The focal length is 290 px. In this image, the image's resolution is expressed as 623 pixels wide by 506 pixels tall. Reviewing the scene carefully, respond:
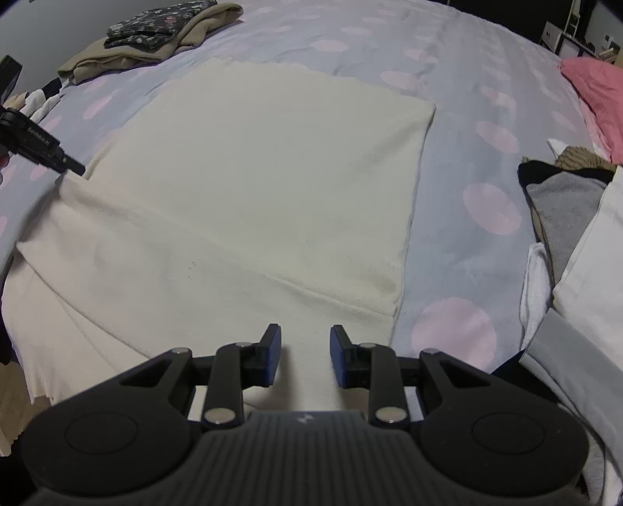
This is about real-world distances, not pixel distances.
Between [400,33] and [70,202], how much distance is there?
0.73m

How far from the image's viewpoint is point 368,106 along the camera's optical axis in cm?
33.2

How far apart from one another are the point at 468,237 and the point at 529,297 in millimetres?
81

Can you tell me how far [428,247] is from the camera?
0.23m

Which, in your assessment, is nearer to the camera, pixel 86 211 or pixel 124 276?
pixel 124 276

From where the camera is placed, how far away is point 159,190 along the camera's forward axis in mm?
270

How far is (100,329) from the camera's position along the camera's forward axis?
0.20 m

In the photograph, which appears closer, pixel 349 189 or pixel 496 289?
pixel 496 289

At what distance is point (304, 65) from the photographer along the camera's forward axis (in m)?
0.40

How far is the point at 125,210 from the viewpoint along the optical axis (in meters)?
0.26

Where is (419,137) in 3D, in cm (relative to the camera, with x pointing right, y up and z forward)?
(13.4, 15.0, 30.2)

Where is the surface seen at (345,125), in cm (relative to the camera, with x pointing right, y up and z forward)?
(4.6, 16.2, 31.1)

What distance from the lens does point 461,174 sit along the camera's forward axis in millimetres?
274

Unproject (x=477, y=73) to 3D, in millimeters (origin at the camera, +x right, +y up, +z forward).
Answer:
(341, 379, 413)

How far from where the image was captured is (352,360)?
0.10 m

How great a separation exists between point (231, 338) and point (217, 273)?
0.06 metres

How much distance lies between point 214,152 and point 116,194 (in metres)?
0.12

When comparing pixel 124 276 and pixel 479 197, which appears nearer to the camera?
pixel 124 276

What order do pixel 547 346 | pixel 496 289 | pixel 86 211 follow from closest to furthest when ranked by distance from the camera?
1. pixel 547 346
2. pixel 496 289
3. pixel 86 211

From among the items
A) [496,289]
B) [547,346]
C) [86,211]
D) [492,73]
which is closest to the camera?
[547,346]

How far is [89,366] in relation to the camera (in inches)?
7.18

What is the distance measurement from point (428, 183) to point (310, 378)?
215 millimetres

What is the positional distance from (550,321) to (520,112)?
40.3 cm
